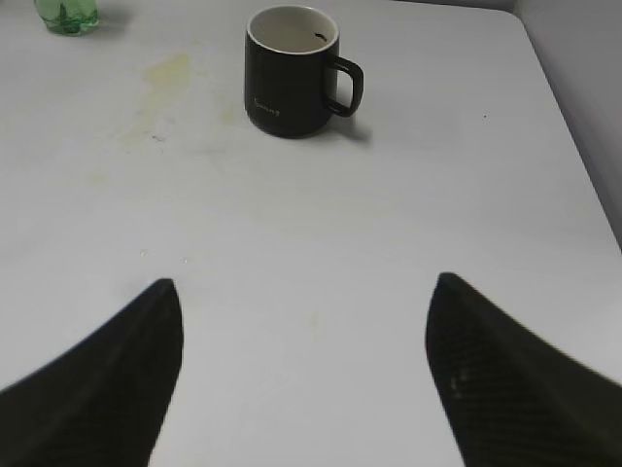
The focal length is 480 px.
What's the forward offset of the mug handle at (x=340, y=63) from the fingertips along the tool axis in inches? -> 12.5 inches.
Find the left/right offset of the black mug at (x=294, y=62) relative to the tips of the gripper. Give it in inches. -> Left 0.2 inches.
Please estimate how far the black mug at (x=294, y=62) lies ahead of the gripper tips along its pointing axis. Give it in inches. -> 12.0 inches.
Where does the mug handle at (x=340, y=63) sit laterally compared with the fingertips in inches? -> Right 1.3 inches.
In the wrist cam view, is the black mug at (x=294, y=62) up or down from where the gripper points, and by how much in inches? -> Up 1.0 inches.
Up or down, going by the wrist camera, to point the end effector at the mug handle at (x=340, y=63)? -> Up.
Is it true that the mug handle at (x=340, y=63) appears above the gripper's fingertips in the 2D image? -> Yes.
